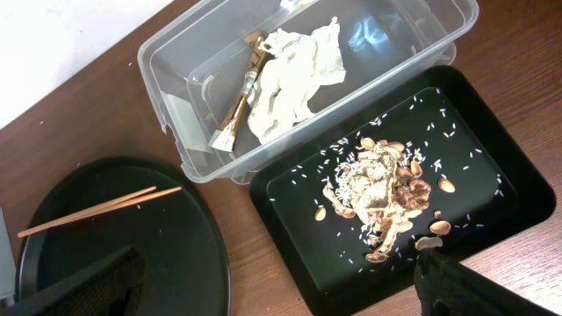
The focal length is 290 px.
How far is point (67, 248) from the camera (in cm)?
44.7
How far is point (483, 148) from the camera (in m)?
0.322
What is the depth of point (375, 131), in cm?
35.3
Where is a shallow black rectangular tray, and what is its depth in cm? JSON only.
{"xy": [502, 201], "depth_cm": 31.0}
